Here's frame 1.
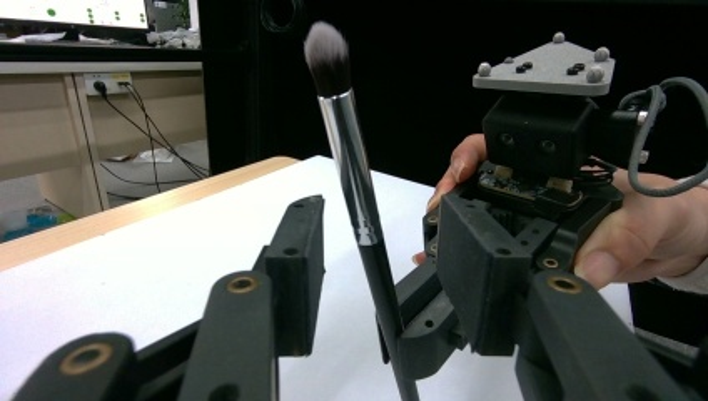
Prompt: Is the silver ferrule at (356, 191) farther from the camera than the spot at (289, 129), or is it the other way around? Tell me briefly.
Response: The spot at (289, 129), I'd say.

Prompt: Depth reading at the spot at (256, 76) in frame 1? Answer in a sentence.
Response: The camera is 1325 mm from the spot at (256, 76) in frame 1.

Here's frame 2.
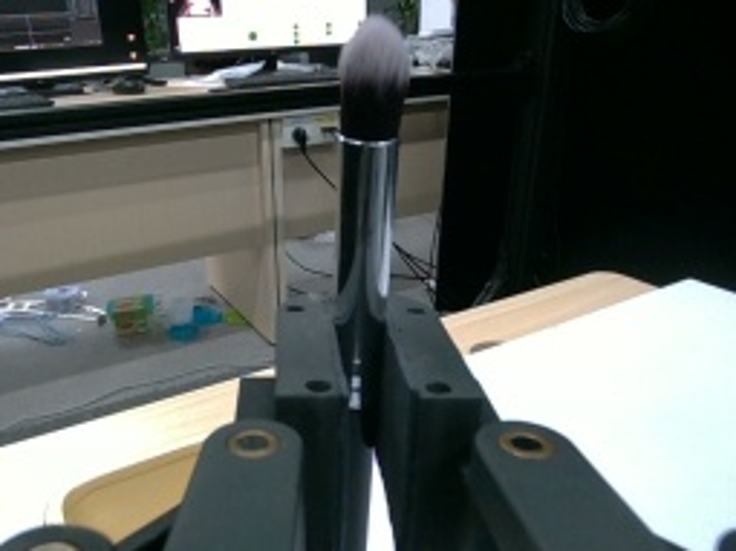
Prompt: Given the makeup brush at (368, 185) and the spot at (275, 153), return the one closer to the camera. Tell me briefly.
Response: Going with the makeup brush at (368, 185).

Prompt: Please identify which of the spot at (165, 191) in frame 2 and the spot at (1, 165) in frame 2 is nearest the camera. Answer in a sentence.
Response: The spot at (1, 165) in frame 2 is in front.

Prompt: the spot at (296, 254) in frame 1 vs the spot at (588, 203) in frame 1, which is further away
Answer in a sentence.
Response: The spot at (588, 203) in frame 1 is the farther one.

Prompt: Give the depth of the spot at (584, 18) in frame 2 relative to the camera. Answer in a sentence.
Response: The camera is 1244 mm from the spot at (584, 18) in frame 2.

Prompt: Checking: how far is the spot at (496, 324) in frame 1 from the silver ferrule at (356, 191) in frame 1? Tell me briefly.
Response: Somewhere around 43 mm.

